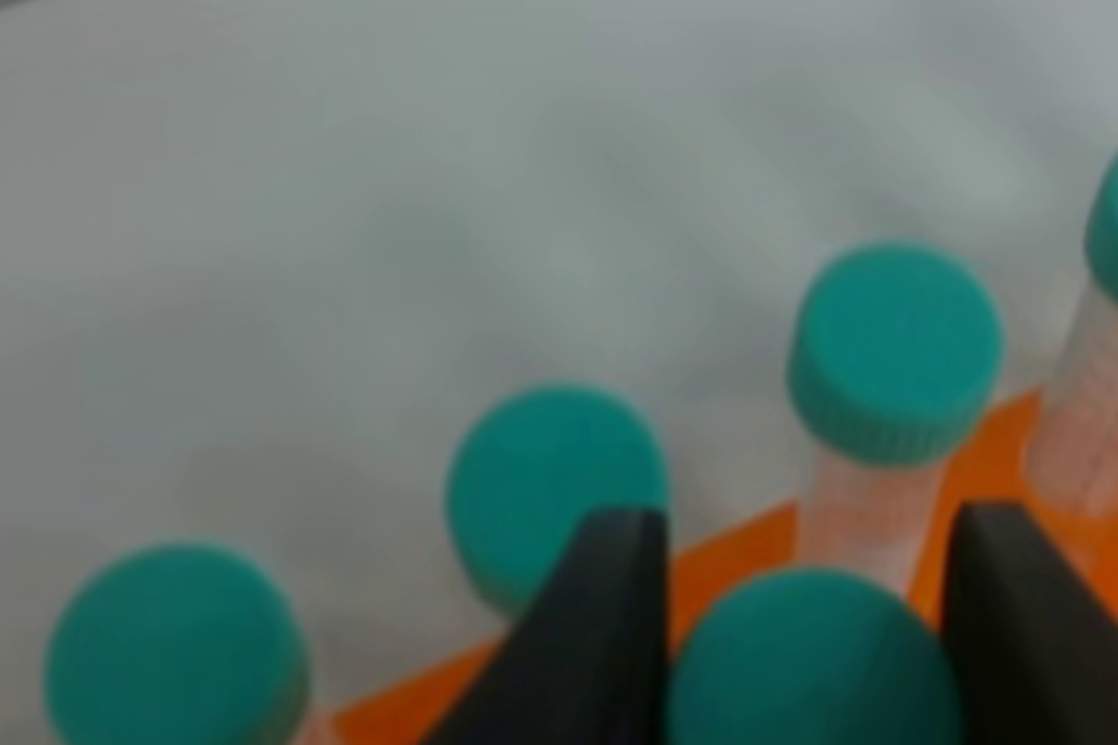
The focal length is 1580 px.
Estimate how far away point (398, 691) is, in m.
0.156
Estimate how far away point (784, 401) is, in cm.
22.5
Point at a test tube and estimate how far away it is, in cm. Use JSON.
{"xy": [894, 362], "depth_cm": 12.8}
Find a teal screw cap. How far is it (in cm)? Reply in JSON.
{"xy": [837, 688], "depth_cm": 9.6}
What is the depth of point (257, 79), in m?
0.259
